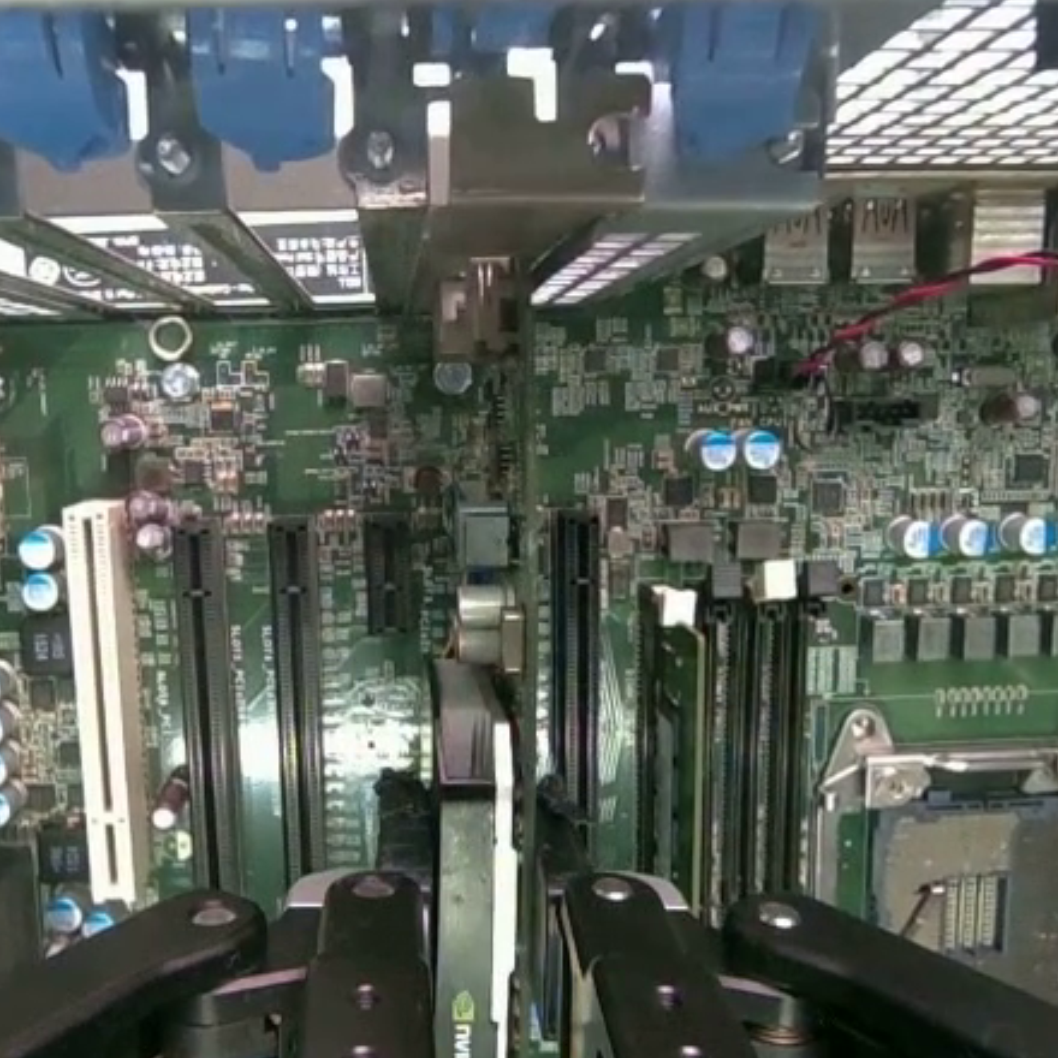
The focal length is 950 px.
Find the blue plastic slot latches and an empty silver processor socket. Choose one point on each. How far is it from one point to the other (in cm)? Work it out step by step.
Blue plastic slot latches: pixel (253, 75), depth ≈ 8.0 cm
Empty silver processor socket: pixel (975, 857), depth ≈ 22.0 cm
Gap in the image plane ≈ 18.5 cm
Depth gap = 22.0 − 8.0 = 14.0 cm
Distance = √(gap in the image plane² + depth gap²) = √(18.5² + 14.0²) = 23.2 cm
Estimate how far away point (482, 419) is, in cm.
20.6
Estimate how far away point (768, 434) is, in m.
0.202
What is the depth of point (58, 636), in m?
0.205
